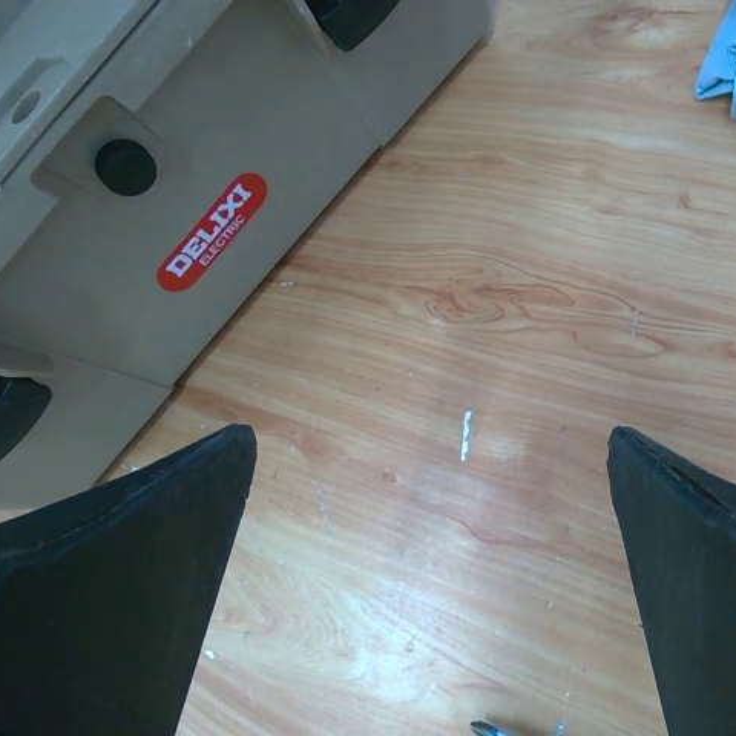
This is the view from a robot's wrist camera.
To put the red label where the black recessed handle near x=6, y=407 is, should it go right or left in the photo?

left

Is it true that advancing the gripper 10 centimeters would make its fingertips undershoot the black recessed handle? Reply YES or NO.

NO.

